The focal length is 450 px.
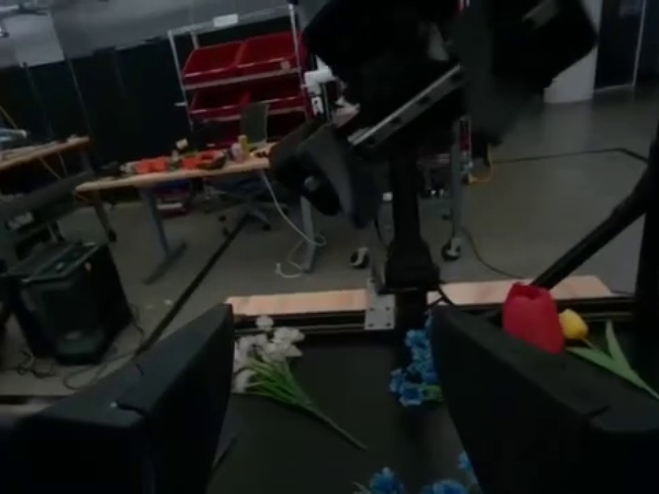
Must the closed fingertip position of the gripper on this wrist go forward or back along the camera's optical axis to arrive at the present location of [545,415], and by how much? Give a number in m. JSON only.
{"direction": "back", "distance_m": 0.043}

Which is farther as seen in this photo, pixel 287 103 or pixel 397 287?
pixel 287 103

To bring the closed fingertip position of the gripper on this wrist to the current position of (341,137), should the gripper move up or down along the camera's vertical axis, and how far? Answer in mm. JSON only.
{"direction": "up", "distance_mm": 89}

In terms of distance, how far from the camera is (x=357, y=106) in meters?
0.287

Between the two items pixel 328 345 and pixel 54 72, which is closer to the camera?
pixel 328 345

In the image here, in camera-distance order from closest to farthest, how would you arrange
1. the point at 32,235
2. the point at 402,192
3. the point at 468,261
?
the point at 402,192 → the point at 468,261 → the point at 32,235

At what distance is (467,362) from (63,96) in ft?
18.884

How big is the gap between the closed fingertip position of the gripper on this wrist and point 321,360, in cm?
67.2

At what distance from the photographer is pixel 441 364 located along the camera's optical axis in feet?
0.333

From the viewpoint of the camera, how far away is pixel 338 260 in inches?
125.00

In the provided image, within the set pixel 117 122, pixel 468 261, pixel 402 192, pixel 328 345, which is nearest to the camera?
pixel 402 192

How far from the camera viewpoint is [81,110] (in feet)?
15.554

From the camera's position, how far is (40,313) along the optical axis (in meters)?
2.305

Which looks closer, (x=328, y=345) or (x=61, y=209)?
(x=328, y=345)

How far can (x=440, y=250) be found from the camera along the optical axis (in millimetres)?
3174

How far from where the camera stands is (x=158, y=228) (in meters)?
3.492

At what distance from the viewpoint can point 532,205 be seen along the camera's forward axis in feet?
12.026

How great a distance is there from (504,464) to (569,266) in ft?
2.360

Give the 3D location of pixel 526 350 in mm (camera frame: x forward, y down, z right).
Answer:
(82, 19, 35)

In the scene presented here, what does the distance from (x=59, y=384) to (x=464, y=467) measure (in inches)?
93.93

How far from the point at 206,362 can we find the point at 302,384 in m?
0.661

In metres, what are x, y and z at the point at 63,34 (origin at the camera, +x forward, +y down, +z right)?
(4.671, -2.337, -2.924)

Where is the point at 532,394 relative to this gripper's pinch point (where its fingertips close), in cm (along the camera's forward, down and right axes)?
(-4.0, 0.3, 2.9)

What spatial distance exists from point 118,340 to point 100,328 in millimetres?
155

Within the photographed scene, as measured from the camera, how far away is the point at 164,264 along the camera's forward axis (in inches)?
138.46

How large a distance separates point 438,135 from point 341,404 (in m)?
0.485

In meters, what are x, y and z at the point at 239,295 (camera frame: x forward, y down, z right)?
(2.889, 0.320, -0.595)
